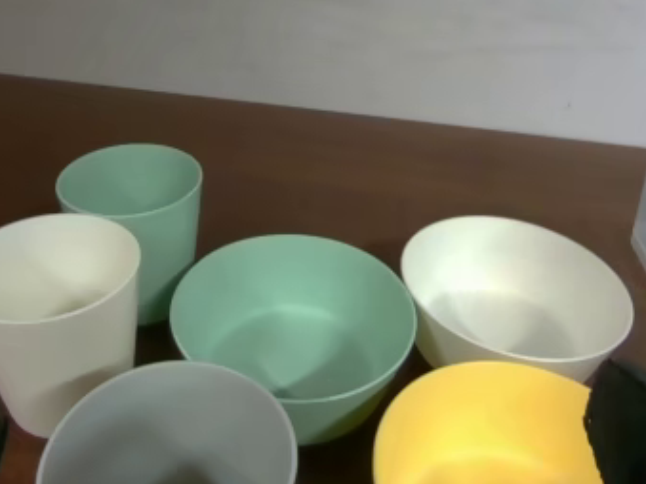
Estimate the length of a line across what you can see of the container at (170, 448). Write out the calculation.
Physical span ~ 7.6 cm
Edge pixels: (50, 440), (294, 440)
Span in the image = 294 - 50 = 244 px
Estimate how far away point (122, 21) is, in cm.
64.0
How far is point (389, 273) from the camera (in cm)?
32.7
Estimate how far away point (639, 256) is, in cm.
43.8
